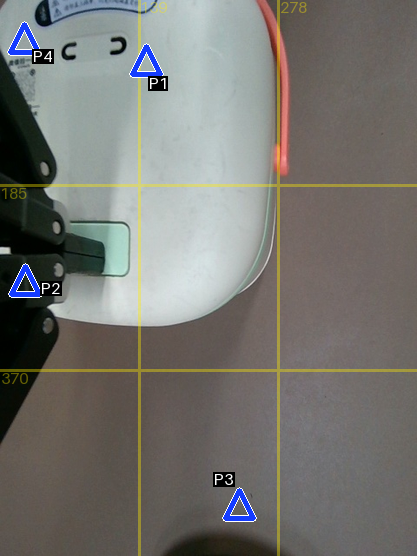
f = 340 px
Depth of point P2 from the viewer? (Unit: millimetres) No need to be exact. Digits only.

85

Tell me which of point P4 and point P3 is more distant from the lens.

point P3

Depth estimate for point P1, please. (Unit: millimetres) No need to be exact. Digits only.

146

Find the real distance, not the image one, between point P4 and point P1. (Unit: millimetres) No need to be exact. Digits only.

68

